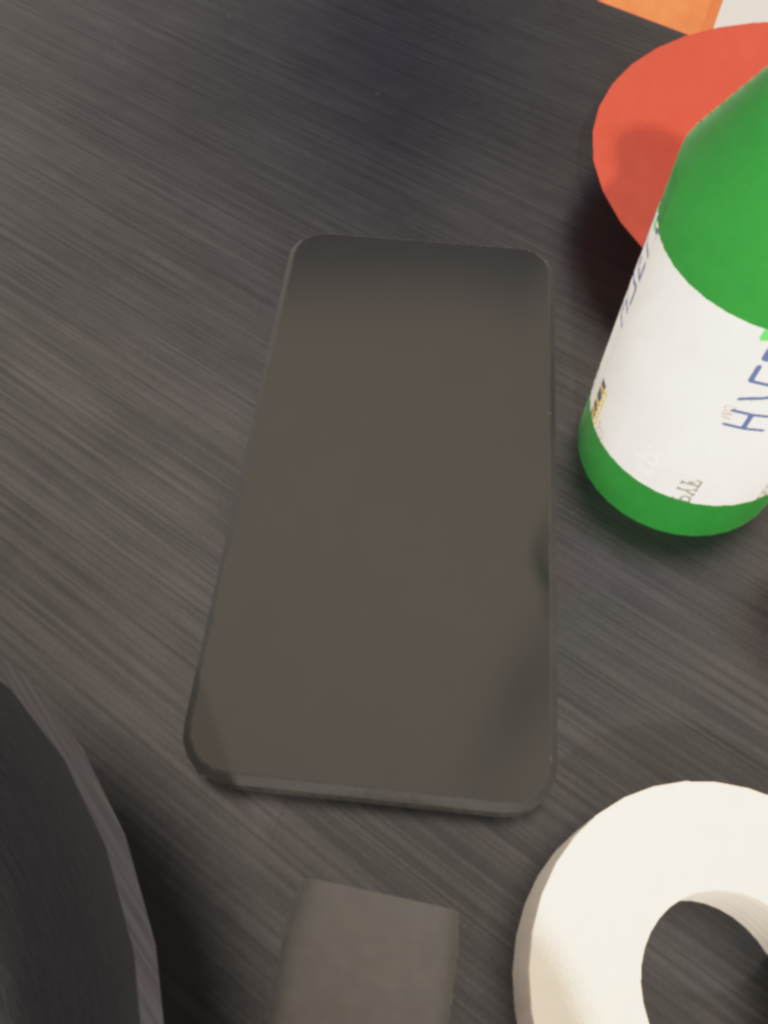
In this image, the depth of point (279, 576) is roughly 19 cm.
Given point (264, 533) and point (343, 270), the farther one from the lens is point (343, 270).
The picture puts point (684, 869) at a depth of 15 cm.
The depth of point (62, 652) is 19 cm.
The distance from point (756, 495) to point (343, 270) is 13 cm.
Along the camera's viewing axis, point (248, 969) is 15 cm out.
